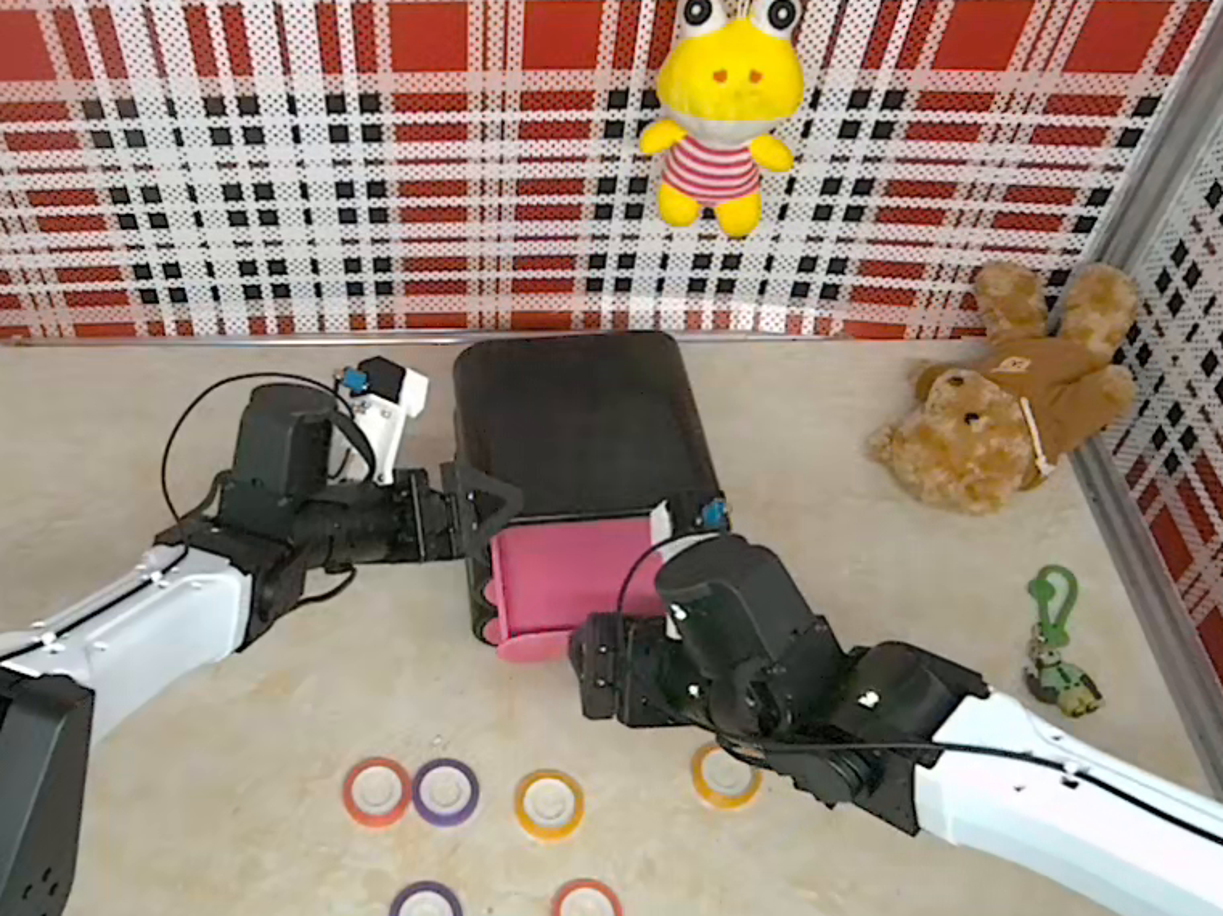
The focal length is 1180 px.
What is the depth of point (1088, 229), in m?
1.170
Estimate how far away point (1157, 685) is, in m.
0.991
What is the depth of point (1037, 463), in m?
1.063
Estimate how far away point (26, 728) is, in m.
0.491
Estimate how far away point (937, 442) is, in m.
1.052
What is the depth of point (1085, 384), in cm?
104.2
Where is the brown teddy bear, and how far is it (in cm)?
(969, 437), 104.2 cm
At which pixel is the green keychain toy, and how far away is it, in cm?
(1056, 584), 104.7 cm
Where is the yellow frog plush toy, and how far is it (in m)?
(728, 90), 0.937 m
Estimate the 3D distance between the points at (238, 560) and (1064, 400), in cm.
76.8
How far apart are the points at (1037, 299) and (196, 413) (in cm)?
85.9
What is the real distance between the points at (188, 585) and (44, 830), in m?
0.176
